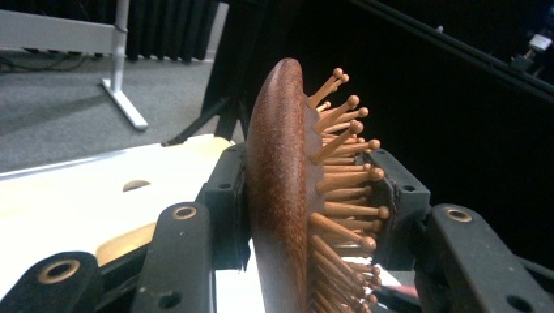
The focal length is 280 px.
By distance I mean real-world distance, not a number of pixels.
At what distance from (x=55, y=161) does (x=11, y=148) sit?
0.17 metres

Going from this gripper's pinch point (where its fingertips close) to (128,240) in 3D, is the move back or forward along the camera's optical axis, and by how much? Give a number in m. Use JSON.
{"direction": "forward", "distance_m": 0.150}

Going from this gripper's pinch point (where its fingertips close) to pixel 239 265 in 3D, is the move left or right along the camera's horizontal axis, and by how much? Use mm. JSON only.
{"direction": "left", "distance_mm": 21}

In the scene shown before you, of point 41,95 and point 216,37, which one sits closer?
point 41,95

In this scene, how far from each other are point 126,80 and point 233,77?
0.86m

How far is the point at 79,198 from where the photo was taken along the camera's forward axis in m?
0.40

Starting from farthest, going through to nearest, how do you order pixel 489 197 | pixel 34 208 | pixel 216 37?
pixel 216 37, pixel 489 197, pixel 34 208

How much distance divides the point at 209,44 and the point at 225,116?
126.4cm

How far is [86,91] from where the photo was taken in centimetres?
161.1

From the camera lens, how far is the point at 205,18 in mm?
2282

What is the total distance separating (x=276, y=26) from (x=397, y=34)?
56.6 centimetres

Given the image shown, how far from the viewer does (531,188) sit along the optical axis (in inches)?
35.22

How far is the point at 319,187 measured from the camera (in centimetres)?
9.1

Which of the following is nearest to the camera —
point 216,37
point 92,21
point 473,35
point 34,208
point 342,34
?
point 34,208

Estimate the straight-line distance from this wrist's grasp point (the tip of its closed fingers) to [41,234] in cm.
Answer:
37.2

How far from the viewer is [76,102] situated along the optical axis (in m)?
1.51

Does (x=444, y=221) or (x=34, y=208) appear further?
(x=34, y=208)

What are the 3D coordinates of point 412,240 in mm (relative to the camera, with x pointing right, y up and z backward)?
(39, -24, -82)

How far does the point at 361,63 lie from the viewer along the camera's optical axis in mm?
1134

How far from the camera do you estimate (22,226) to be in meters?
0.33

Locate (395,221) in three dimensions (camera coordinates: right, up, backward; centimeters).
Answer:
(3.4, -1.8, -8.1)

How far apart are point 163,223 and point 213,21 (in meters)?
2.63

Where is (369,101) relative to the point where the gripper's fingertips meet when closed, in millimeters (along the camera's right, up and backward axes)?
(364, 229, -1039)

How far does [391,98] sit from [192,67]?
6.025ft

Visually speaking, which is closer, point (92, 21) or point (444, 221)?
point (444, 221)

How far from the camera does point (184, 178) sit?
49.3 centimetres

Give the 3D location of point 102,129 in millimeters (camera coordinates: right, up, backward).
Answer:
(-882, 137, -1426)
